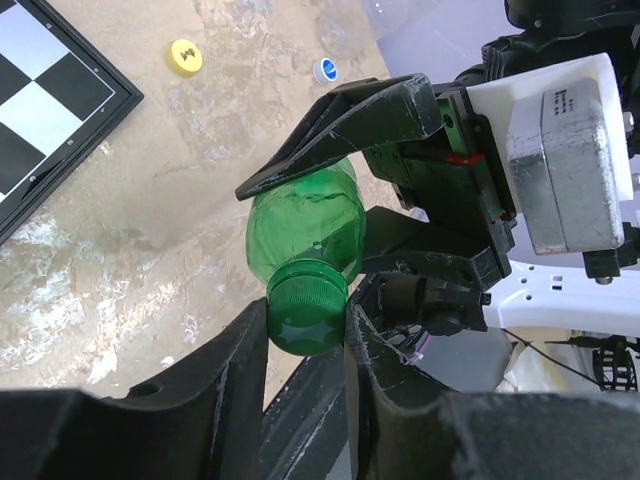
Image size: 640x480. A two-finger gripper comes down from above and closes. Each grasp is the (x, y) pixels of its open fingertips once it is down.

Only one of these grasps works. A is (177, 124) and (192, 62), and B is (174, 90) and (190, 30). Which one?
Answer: B

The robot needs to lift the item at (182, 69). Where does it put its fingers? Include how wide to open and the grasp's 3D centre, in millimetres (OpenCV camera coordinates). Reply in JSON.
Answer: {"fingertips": [[161, 34], [203, 83]], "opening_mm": 51, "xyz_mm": [-130, -166, 351]}

